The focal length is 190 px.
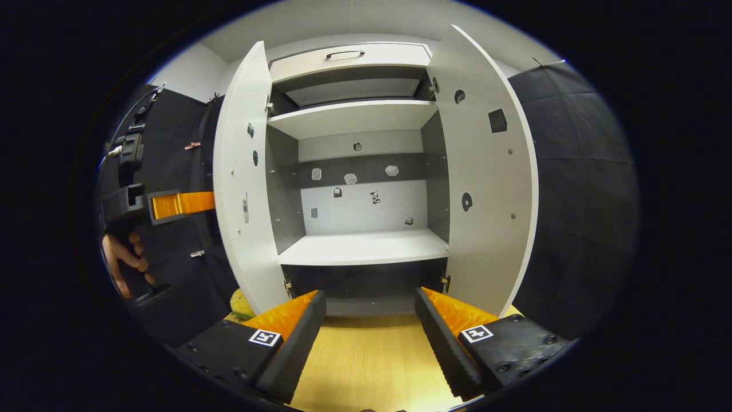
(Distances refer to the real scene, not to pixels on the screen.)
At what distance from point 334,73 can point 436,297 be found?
2.122ft

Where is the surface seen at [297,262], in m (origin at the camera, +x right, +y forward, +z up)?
(-0.198, 0.477, -0.168)

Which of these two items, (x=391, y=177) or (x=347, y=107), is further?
(x=391, y=177)

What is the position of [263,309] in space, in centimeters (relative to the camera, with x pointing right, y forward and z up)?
(-26.3, 34.7, -28.5)

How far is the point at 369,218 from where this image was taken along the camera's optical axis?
72.4 centimetres

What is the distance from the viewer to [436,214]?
0.600 metres

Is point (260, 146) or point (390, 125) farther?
point (390, 125)

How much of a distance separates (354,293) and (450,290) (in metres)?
0.330

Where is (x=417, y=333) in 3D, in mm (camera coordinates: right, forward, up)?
(167, 461, -461)

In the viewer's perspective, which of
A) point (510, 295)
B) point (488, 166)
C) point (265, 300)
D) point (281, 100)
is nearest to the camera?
point (510, 295)

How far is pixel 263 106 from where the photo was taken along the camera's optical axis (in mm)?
380

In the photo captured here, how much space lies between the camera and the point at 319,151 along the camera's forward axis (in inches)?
26.98

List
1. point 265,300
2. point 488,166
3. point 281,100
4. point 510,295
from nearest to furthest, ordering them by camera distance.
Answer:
1. point 510,295
2. point 488,166
3. point 265,300
4. point 281,100

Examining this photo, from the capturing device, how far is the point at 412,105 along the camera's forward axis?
41.5cm

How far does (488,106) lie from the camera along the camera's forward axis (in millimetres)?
193

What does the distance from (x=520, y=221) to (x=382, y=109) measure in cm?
46.2

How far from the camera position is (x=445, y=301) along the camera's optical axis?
112mm

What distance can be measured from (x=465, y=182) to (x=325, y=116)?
437 millimetres

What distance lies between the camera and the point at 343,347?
1.381 feet

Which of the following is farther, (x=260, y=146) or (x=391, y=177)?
(x=391, y=177)

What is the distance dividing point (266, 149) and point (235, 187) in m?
0.195

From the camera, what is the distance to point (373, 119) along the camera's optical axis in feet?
1.732

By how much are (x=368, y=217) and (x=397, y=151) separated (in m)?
0.314
